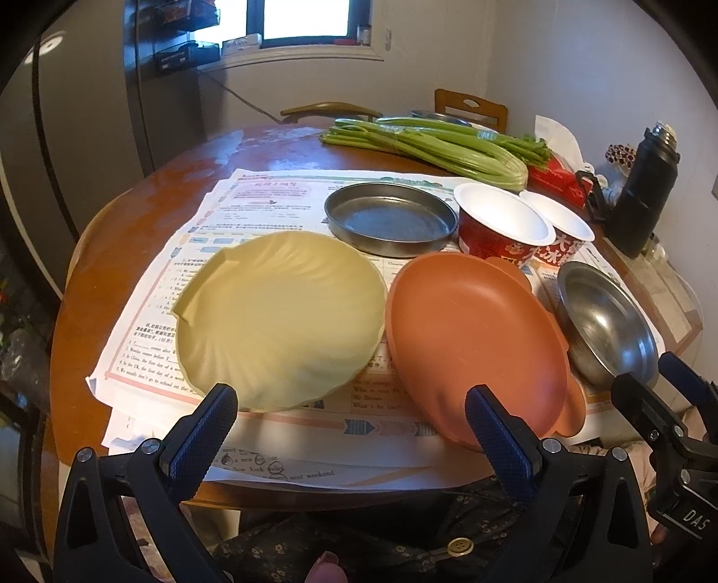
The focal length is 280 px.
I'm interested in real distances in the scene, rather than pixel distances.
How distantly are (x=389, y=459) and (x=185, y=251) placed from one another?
25.8cm

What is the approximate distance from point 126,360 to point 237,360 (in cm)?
10.0

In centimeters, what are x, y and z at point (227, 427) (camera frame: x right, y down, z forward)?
(-5.0, 4.7, 9.3)

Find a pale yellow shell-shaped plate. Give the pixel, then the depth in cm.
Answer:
(281, 319), 18.5 cm

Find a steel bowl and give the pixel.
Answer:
[606, 323]

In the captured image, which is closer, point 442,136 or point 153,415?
point 153,415

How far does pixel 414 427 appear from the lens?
14.8 centimetres

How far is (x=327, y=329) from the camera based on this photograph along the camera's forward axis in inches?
7.15

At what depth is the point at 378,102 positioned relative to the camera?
3.743ft

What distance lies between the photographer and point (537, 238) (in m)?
0.219

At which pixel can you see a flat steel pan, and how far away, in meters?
(391, 220), 0.289 meters

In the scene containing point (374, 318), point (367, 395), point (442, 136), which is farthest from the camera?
point (442, 136)

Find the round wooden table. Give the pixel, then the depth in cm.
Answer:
(135, 251), 24.2 cm

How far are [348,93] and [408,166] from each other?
3.506 ft

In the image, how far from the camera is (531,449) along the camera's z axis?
61 millimetres

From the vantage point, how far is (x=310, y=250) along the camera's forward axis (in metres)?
0.219

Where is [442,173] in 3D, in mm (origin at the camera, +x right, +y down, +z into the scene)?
(152, -229, 420)

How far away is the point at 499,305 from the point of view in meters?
0.202

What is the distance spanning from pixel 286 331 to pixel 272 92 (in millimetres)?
1410

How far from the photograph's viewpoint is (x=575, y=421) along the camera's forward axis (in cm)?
12.2

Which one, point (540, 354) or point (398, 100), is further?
point (398, 100)
